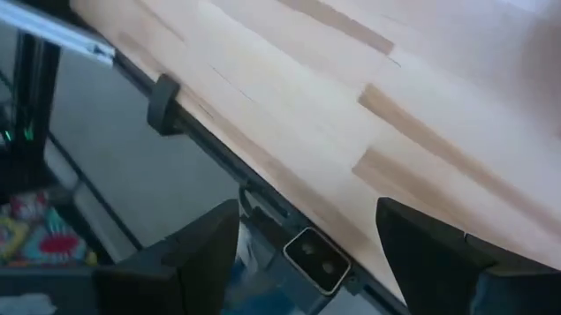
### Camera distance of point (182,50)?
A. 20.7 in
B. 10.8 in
B

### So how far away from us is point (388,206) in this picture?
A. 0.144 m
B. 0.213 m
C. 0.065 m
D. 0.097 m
D

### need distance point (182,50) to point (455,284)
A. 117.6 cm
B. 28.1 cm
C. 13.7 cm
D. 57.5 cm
B

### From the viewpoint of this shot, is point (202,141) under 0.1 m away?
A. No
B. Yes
A

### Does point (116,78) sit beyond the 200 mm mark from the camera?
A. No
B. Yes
B

